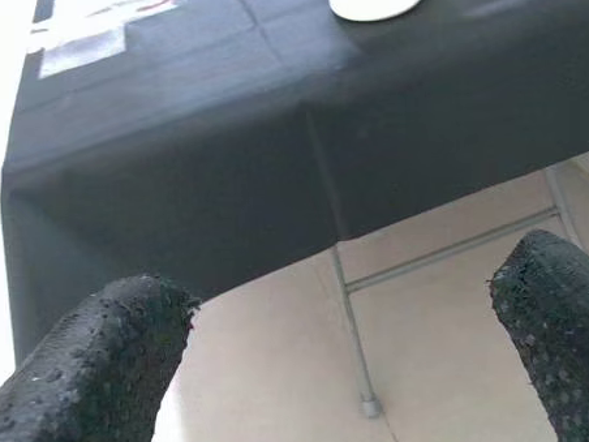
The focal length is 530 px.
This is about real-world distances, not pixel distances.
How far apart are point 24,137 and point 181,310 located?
230mm

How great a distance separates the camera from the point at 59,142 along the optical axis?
271 millimetres

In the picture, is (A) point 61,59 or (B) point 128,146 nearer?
(B) point 128,146

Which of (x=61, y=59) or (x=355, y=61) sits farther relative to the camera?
(x=61, y=59)

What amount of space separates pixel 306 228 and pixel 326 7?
131 mm

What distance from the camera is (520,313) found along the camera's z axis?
9.0 cm

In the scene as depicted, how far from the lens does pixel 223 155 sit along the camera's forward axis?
0.275 m

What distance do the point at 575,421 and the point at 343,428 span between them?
82.9 cm

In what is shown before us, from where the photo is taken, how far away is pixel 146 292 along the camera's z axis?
0.280ft

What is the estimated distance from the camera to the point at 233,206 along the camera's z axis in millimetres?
291

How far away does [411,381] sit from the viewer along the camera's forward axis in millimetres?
875

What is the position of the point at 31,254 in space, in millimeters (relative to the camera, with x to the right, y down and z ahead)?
(-133, 17, 275)

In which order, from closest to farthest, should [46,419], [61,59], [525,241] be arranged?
[46,419] < [525,241] < [61,59]

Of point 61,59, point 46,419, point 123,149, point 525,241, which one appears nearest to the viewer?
point 46,419

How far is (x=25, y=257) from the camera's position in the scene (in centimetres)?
27.5

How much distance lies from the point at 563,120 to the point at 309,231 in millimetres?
162

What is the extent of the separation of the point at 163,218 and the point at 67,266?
2.22 inches

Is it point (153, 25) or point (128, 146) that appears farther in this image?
point (153, 25)

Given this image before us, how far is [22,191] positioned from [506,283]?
24.0 cm

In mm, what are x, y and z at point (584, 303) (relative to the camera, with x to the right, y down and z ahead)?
(41, 12, 74)

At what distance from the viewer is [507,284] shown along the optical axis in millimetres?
95

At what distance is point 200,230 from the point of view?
11.56 inches

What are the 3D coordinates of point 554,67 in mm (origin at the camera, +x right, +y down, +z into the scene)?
(141, -83, 288)
